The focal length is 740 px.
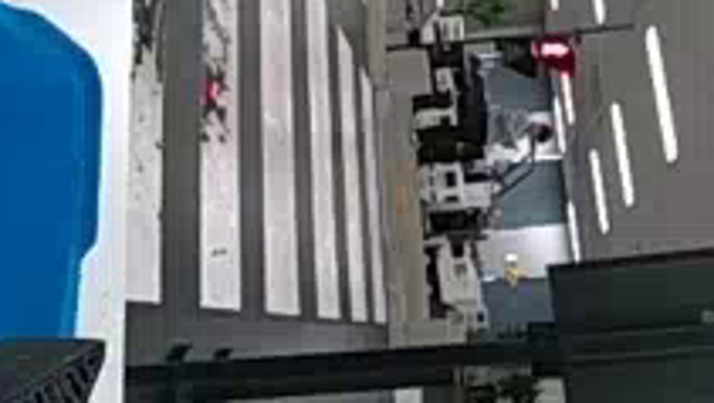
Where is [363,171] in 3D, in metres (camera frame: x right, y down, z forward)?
(0.056, -0.260, 5.974)

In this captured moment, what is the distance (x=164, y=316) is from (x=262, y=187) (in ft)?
3.816

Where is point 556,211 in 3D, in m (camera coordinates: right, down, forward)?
(1.936, 0.084, 7.139)

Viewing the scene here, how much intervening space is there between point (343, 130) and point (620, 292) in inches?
150.50

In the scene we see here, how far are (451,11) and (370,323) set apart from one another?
10.291 ft

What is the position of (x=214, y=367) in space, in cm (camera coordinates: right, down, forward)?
(-31.7, 36.6, 168.1)

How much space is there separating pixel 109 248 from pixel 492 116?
6.846m

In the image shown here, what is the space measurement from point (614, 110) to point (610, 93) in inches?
7.01

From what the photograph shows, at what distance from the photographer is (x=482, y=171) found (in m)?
7.277

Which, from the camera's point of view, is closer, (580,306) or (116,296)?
(116,296)

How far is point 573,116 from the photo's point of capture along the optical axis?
697.1 centimetres

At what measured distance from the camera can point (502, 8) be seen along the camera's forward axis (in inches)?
268.86

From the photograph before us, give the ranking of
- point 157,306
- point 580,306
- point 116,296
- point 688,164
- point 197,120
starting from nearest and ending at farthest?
point 116,296 < point 580,306 < point 157,306 < point 197,120 < point 688,164

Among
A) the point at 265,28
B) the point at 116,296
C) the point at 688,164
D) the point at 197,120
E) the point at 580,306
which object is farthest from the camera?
the point at 688,164

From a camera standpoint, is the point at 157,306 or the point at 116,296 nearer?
the point at 116,296

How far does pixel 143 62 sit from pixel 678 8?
411.4 centimetres

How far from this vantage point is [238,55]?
10.737ft

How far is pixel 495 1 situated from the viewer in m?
6.848

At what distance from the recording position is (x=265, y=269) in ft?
11.105

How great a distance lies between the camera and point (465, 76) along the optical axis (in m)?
7.087

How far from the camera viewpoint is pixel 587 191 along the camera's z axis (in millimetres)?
6919

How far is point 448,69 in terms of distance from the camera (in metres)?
7.083
